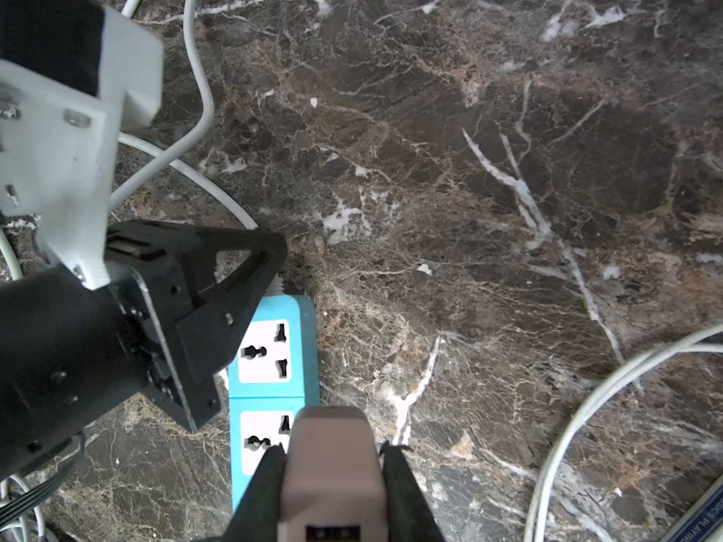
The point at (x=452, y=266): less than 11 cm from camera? nope
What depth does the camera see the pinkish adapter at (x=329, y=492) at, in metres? Somewhere near 0.075 m.
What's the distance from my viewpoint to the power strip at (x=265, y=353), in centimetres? Close to 19.5 cm.
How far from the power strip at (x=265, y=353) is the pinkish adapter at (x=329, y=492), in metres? Looks like 0.130 m.
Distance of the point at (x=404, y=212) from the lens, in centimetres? I'd say 21.9 cm.
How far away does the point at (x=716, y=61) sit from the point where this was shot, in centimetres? I'd estimate 20.3 cm.
